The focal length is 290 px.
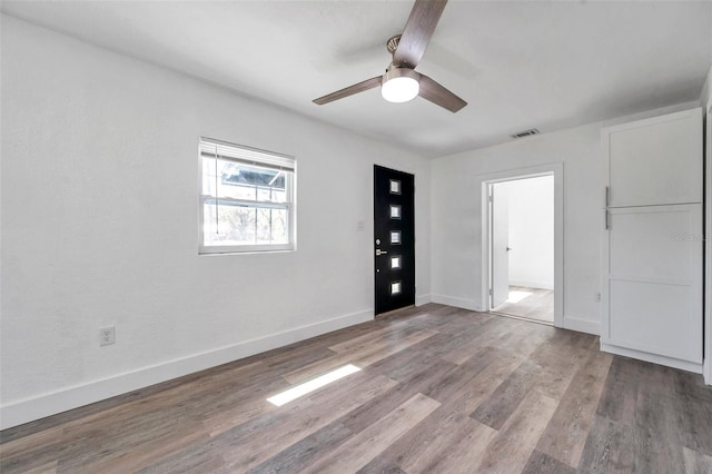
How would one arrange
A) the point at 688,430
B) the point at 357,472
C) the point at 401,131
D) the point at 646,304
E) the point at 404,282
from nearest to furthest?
the point at 357,472
the point at 688,430
the point at 646,304
the point at 401,131
the point at 404,282

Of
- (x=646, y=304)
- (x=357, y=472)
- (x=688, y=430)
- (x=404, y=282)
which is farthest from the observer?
(x=404, y=282)

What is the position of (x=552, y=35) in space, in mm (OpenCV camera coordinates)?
(1290, -1326, 1874)

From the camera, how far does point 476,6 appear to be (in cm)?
164

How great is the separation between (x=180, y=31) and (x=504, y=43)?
218 centimetres

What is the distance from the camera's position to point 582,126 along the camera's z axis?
3471mm

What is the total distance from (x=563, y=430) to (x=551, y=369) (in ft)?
2.92

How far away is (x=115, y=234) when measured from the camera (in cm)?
212

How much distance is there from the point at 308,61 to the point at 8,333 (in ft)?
8.74

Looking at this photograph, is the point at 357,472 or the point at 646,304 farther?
the point at 646,304

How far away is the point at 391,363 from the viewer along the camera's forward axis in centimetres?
265

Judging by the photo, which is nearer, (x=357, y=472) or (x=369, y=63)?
(x=357, y=472)

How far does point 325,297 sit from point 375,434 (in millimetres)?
1862

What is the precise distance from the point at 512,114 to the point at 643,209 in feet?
5.05

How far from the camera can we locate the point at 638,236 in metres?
2.73

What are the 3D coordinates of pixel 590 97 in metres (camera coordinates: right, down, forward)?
(2.24, -1.33, 2.73)

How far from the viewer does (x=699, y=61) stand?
2.16 m

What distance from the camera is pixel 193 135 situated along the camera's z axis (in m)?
2.48

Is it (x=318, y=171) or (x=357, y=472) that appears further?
(x=318, y=171)

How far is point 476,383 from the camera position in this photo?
2.30 metres

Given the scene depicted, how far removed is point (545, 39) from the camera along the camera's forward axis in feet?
6.30

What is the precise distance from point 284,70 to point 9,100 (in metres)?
1.73

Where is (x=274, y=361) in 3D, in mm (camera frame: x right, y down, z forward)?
(-774, 1174, 2699)
